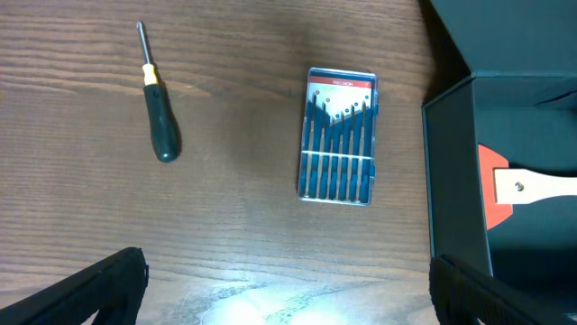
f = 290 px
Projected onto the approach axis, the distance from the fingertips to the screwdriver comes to 191 millimeters.
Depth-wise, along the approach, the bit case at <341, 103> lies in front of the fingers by 222 millimeters.
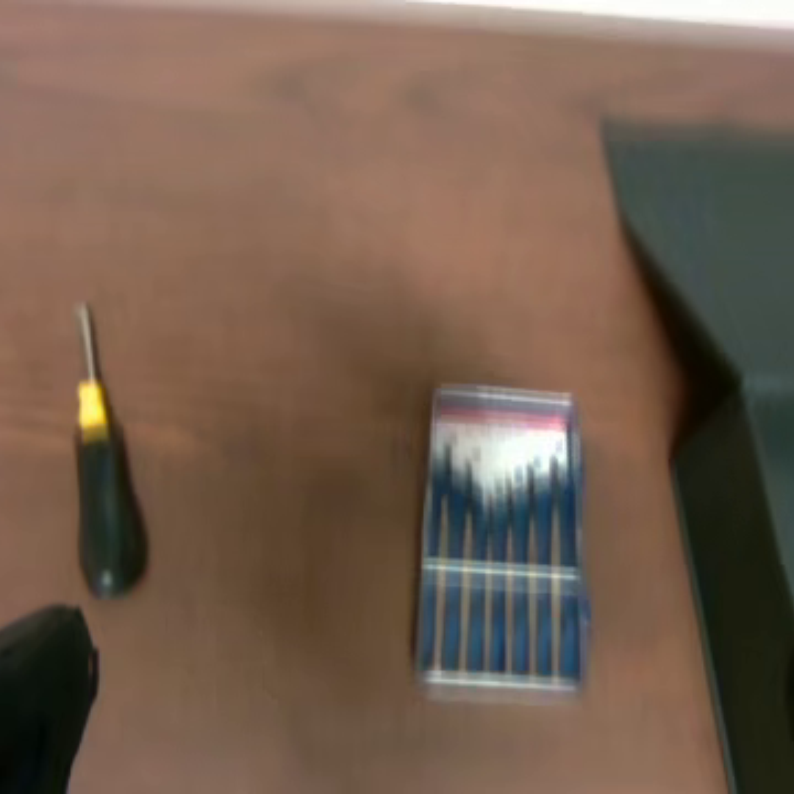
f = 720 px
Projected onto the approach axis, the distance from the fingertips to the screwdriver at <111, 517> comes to 174 millimeters.
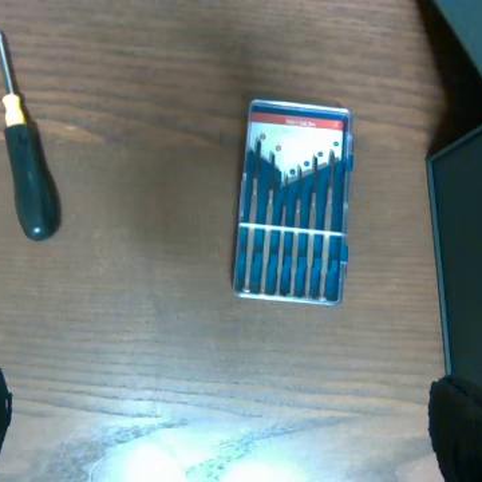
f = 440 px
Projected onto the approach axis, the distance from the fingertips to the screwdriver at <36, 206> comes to 181 millimeters.
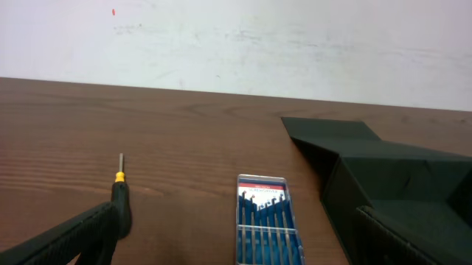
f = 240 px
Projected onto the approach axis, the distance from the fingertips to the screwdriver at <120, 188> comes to 160 millimeters.
